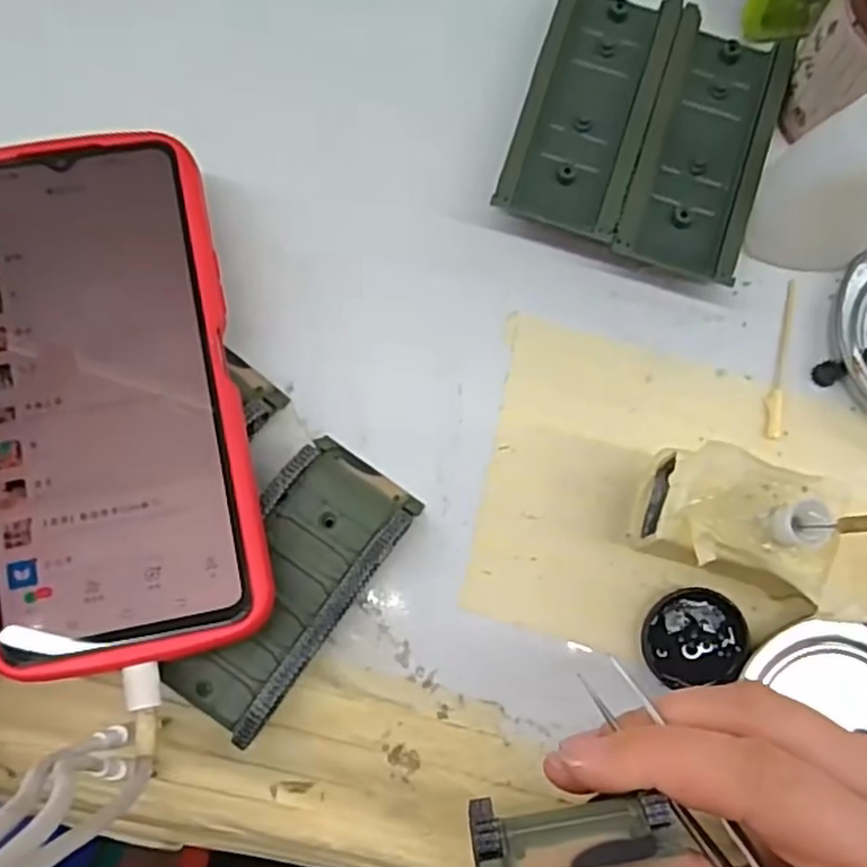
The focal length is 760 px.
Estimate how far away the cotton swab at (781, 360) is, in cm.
27.4
